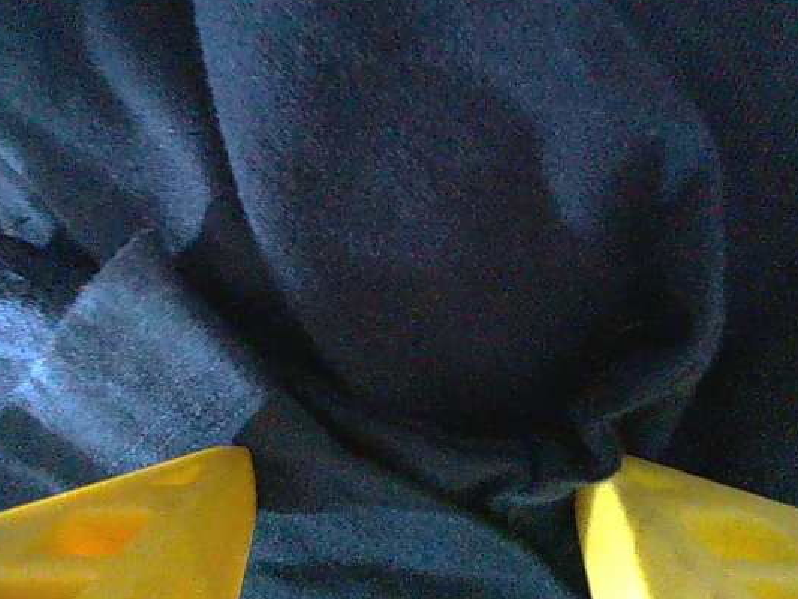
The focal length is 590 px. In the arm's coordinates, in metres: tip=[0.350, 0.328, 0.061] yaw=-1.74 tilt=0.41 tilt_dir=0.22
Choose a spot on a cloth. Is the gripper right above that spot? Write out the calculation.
Cloth: at (406, 202)
Going straight down, the gripper lands at: (417, 477)
Error right in the picture: about 0.002 m
Error up in the picture: about 0.043 m
Picture right, in the arm's axes = (cos(yaw), sin(yaw)) = (cos(-1.74), sin(-1.74)) = (-0.168, -0.986)
Picture up, in the arm's axes = (-sin(yaw), cos(yaw)) = (0.986, -0.168)
Move = error right * picture right + error up * picture up = 0.002 * (-0.168, -0.986) + 0.043 * (0.986, -0.168) = (0.042, -0.009) m
Target = tip + move = (0.350, 0.328) + (0.042, -0.009) = (0.392, 0.319) m
Length of the move = sqrt(0.042^2 + (-0.009)^2) = 0.043 m
Lined up (within 0.02 m)? 0.043 >= 0.02, so no
